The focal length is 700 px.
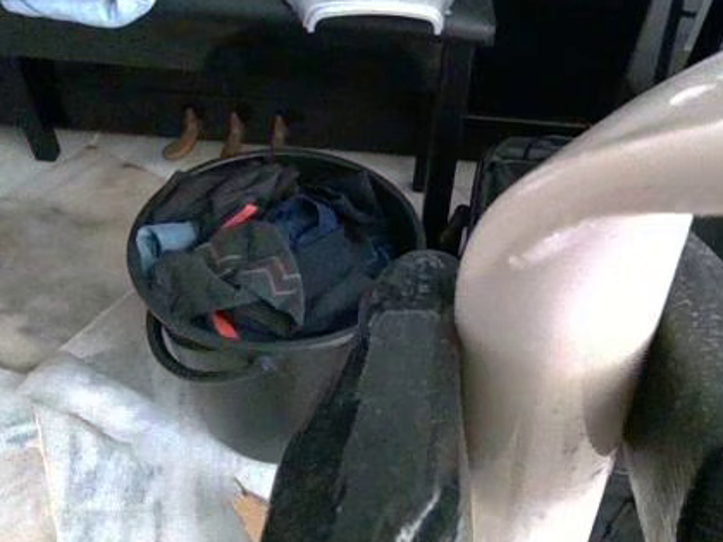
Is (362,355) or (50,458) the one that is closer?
(362,355)

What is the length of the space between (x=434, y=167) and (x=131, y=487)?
49.9 cm

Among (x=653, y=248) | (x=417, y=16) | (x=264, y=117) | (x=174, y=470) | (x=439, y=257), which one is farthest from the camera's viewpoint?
(x=264, y=117)

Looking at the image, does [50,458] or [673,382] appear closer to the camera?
[673,382]

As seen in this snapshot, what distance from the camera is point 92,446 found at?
836mm

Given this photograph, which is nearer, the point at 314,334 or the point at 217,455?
the point at 314,334

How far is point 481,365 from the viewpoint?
72mm

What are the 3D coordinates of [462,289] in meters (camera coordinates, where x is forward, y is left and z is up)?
(0.069, -0.010, -0.002)

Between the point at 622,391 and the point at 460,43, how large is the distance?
2.070 ft

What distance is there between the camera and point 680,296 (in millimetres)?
68

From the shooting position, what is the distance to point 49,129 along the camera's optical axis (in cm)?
115.1

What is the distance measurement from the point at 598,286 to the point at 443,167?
2.463 ft

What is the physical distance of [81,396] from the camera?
2.872 ft

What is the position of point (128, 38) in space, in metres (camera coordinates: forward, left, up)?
(0.670, 0.218, 0.220)

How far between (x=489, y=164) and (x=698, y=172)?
82.1 centimetres

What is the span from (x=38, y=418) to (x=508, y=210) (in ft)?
2.974

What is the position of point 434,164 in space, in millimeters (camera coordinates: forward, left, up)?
(797, -86, 125)

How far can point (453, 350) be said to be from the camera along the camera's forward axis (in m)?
0.068

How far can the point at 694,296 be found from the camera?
0.068 meters

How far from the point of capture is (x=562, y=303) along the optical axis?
0.062 m

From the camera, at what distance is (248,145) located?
116.2cm

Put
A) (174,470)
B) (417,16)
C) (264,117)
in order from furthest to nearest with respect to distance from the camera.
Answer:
(264,117)
(174,470)
(417,16)

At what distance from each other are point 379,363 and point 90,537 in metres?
0.810
